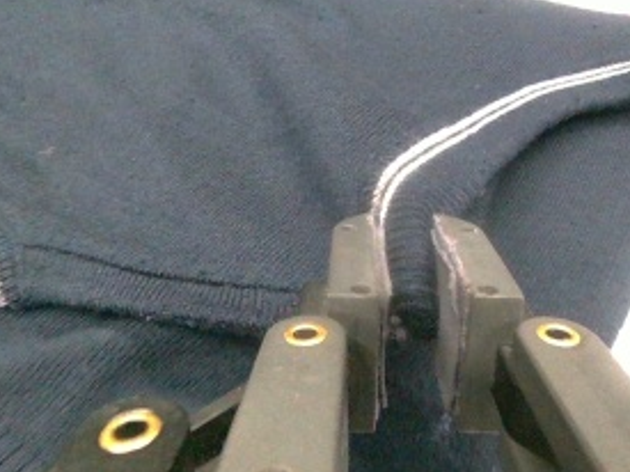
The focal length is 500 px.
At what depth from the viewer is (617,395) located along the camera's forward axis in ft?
0.183

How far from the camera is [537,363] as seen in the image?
2.51 inches

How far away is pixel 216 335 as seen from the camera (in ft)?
0.456

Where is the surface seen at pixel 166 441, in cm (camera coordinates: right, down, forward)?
(-1.7, 2.3, 5.8)

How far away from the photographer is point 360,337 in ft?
0.260

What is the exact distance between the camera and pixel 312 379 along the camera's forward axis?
0.207ft

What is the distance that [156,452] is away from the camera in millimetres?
57

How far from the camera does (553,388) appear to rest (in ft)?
0.193

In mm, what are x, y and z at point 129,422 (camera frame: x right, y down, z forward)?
(-22, 22, 61)

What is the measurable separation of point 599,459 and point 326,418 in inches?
1.15

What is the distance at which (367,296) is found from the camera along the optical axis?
77mm

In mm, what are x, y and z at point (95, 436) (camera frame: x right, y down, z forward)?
(-25, 23, 59)

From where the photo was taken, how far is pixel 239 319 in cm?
13.5
